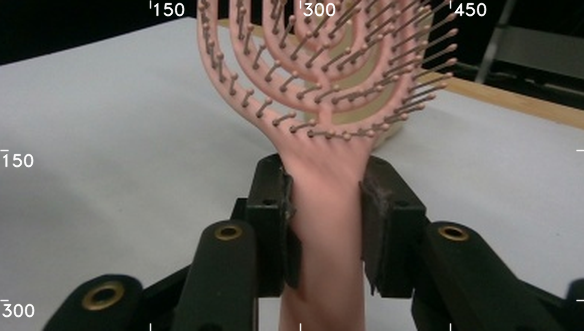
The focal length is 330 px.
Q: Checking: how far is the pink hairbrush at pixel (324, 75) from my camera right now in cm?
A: 7.4 centimetres
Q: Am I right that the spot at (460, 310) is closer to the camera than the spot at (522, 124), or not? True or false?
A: true
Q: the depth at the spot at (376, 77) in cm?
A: 7.5 centimetres
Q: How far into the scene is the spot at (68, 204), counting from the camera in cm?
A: 23.8 centimetres
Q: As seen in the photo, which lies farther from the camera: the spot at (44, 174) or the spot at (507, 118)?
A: the spot at (507, 118)
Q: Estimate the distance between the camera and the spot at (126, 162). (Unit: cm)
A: 27.7 centimetres
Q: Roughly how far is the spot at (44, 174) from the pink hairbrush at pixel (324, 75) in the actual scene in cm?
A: 28.4 centimetres
